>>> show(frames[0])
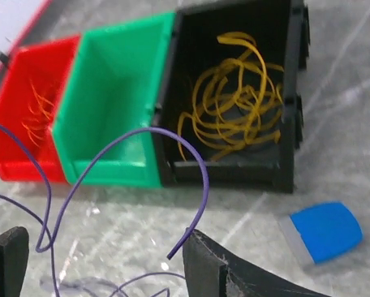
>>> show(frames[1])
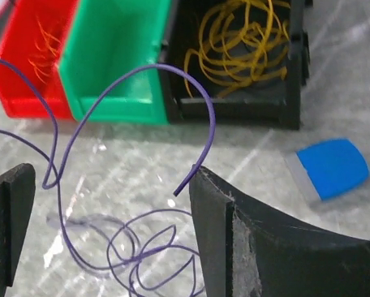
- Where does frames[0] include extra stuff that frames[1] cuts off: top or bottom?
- Top
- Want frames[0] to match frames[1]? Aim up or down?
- Down
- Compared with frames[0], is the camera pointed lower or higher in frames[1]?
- Lower
